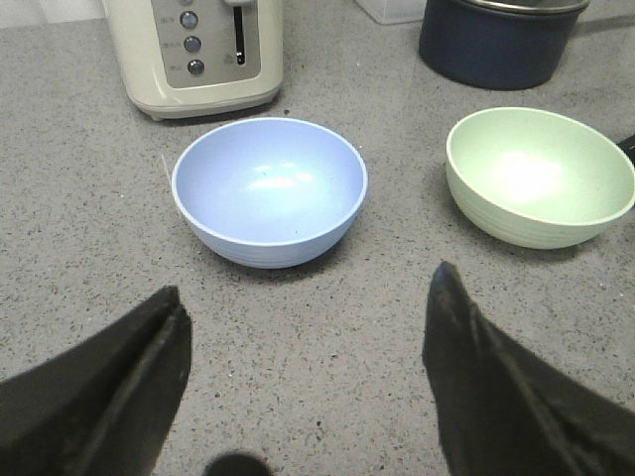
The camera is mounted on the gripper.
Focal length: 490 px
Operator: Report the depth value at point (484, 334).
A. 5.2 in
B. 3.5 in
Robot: B
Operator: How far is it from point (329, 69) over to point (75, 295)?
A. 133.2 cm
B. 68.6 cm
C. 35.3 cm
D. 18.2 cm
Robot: C
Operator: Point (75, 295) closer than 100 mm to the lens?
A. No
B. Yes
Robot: A
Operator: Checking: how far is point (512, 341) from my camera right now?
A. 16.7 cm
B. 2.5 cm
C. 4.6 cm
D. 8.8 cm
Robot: D
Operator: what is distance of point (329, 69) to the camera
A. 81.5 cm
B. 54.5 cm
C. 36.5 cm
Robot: B
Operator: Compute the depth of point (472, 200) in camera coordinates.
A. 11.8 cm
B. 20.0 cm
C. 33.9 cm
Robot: C
